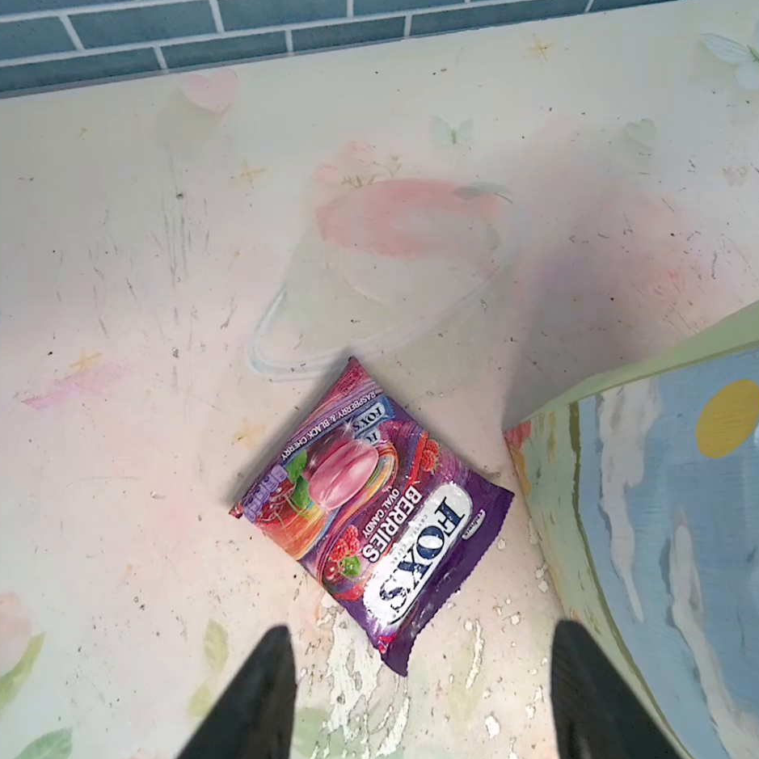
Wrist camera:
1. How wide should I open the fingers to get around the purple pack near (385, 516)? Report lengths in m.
Approximately 0.152 m.
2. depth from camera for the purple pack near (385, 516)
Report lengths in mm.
Approximately 374 mm.
